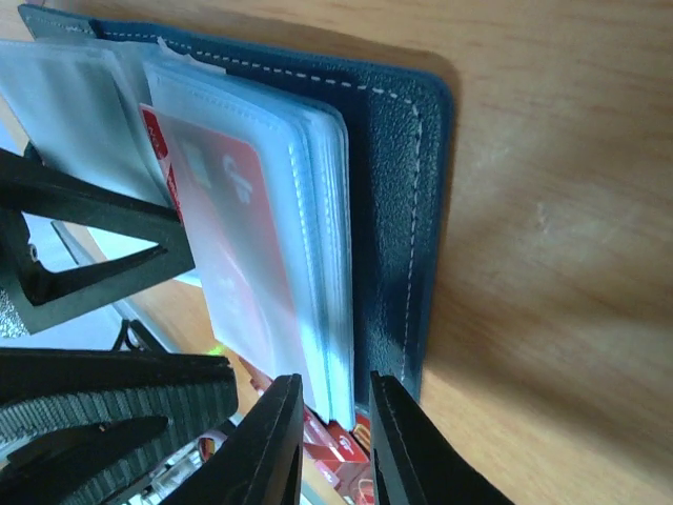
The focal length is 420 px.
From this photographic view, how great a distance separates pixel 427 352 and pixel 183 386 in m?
0.053

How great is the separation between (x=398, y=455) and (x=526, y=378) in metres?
0.029

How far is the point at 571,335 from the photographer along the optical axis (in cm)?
6.3

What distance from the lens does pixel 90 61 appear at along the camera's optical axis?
10.8cm

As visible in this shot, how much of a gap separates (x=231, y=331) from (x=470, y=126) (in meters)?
0.109

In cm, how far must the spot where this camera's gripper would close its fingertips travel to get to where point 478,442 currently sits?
3.7

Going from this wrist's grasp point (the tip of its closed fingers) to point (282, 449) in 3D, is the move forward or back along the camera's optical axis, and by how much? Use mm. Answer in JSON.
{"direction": "back", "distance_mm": 22}

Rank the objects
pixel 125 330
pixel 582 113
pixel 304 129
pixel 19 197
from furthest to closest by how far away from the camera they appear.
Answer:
pixel 125 330 → pixel 19 197 → pixel 304 129 → pixel 582 113

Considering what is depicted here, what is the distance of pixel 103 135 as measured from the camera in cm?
12.7

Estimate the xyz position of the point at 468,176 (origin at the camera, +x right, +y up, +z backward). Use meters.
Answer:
(0.020, 0.011, -0.062)

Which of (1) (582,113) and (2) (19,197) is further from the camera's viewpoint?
(2) (19,197)

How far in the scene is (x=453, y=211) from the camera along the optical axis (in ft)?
0.220

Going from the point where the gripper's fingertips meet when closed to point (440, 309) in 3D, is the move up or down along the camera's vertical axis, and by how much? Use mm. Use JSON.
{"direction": "up", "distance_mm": 22}

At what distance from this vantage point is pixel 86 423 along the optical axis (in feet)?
0.252

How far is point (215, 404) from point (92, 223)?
0.074 meters

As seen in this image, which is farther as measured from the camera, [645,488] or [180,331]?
[180,331]

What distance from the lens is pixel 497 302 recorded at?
71 millimetres

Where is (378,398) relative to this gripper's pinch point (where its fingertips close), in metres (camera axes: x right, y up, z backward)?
(0.008, 0.004, 0.012)

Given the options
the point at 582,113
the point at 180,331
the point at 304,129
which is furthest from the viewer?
the point at 180,331

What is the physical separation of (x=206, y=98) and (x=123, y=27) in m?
0.049

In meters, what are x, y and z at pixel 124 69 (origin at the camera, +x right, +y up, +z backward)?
(-0.052, 0.045, -0.102)

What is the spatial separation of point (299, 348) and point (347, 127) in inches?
2.39

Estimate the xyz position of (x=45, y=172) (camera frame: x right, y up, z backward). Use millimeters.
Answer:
(-86, 23, -122)

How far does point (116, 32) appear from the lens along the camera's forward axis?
0.110 metres

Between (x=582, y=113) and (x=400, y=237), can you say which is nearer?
(x=582, y=113)

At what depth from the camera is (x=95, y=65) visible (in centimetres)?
10.8

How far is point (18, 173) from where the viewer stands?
0.117 m
